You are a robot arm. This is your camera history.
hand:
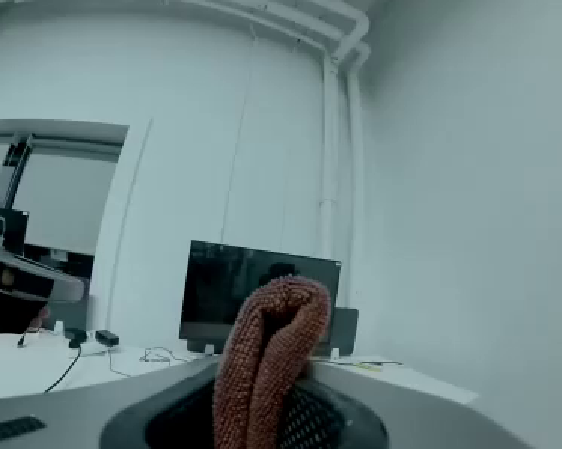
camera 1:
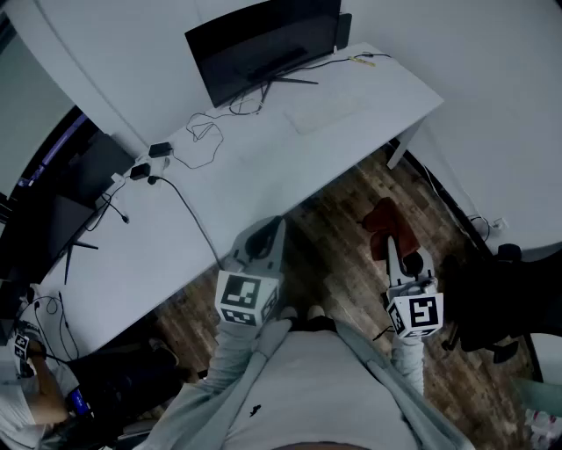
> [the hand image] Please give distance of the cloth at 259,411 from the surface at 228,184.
approx. 113.5 cm
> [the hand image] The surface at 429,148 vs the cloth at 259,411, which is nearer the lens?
the cloth at 259,411
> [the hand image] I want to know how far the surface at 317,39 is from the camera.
approx. 152.0 cm
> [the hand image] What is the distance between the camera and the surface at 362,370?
approx. 86.1 cm
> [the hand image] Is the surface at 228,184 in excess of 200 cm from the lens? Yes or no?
no
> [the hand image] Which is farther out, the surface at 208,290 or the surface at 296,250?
the surface at 296,250
